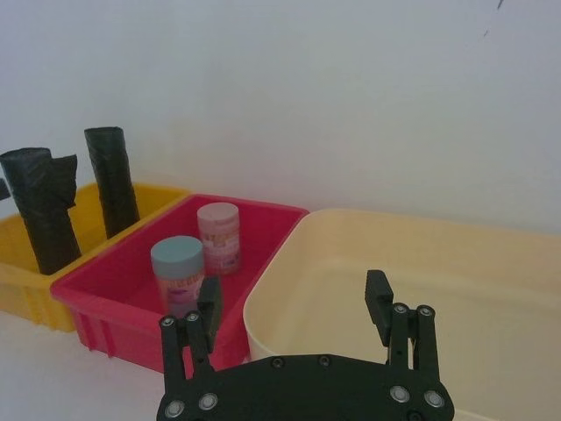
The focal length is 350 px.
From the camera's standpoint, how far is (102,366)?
0.31 m

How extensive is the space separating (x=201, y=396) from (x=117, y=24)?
21.46 inches

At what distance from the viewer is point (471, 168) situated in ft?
1.36

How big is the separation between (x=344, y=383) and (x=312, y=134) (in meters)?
0.39

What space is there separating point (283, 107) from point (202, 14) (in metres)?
0.16

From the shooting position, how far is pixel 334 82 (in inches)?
16.71

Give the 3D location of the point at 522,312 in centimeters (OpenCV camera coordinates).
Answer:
(26.0, 11.0, 36.8)

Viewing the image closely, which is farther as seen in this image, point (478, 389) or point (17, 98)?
point (17, 98)

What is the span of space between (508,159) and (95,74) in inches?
23.37

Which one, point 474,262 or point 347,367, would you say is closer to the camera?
point 347,367

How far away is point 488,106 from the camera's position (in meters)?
0.38

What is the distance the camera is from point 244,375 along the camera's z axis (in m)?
0.11

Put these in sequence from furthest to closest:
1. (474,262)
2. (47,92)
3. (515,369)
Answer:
(47,92), (474,262), (515,369)

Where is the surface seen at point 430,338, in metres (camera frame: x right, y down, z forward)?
(0.060, 0.051, 0.138)

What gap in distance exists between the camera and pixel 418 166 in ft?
1.42

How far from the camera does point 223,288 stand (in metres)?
0.41

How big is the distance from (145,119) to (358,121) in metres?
0.33

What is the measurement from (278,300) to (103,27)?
0.47 metres

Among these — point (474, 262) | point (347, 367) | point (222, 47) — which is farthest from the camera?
point (222, 47)

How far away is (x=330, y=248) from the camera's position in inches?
17.63

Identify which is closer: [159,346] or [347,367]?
[347,367]

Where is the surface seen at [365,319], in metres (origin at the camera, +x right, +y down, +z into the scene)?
(0.089, 0.116, 0.365)

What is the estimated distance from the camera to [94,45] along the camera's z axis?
0.52 m
